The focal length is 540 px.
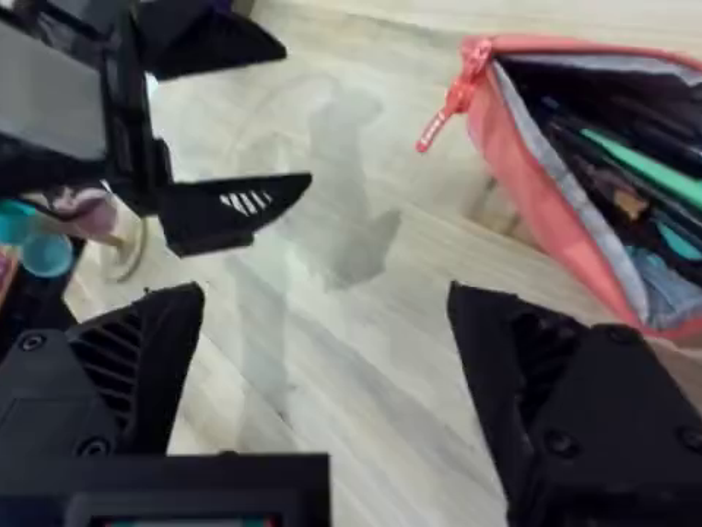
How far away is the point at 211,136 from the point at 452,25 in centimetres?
32.1

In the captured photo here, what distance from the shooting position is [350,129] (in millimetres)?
505

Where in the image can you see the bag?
[623, 176]

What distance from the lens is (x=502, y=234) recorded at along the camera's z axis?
0.391 metres

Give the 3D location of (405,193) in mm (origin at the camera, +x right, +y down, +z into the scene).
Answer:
(45, -58, 450)

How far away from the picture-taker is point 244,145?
1.967 feet

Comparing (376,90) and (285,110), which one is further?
(285,110)

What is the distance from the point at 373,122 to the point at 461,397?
253mm

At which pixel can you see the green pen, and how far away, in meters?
[674, 182], 0.291 meters

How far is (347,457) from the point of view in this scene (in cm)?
43.2

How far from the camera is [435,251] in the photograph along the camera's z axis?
0.422 metres

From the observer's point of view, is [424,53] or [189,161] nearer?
[424,53]

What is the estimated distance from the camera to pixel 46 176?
1.055ft

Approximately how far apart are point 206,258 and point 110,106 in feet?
0.928

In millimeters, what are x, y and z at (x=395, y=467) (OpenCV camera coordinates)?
(33, 152, 403)

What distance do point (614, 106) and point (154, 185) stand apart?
29.0 centimetres

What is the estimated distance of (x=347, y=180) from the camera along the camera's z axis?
49.4 cm

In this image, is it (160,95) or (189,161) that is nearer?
(189,161)

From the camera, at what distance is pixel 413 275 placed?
0.429m
